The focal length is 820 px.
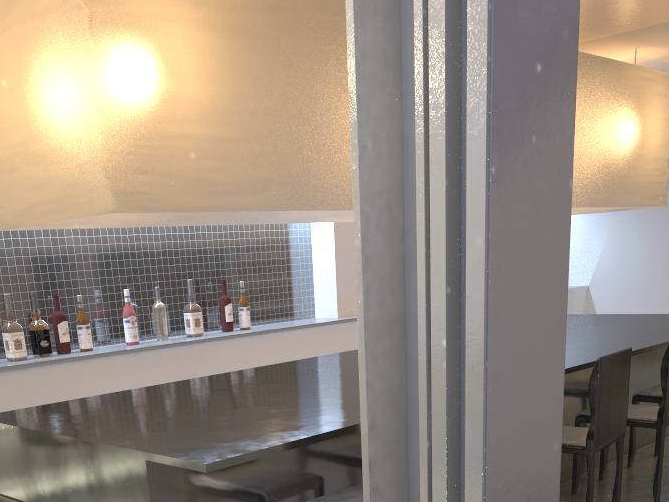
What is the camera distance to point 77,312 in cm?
271

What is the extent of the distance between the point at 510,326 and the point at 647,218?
4.03 meters

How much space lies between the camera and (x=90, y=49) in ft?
4.97

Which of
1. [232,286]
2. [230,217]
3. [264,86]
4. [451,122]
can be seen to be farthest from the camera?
[232,286]

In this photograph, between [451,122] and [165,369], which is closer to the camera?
[451,122]

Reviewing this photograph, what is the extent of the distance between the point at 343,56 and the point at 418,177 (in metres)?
1.17

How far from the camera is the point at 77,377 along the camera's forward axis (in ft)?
8.06

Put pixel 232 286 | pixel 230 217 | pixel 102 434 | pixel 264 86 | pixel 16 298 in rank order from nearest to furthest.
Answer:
pixel 102 434 < pixel 264 86 < pixel 230 217 < pixel 16 298 < pixel 232 286

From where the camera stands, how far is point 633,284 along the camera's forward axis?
15.1ft

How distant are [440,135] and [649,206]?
2476mm

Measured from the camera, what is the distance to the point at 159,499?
1.31 m

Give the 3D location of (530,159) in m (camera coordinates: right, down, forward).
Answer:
(0.18, -0.08, 0.83)

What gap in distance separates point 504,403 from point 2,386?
72.8 inches

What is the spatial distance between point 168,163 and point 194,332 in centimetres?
137

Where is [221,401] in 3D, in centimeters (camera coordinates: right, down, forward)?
(-24, 31, 177)

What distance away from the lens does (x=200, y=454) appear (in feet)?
4.11

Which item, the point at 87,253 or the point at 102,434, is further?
the point at 87,253

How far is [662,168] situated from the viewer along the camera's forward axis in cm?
316

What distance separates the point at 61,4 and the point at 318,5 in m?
0.56

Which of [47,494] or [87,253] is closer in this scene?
[47,494]

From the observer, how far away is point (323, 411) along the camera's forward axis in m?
1.58

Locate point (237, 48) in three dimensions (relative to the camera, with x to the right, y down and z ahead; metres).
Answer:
(-0.19, -0.36, 1.75)

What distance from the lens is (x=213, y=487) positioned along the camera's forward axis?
1391 mm
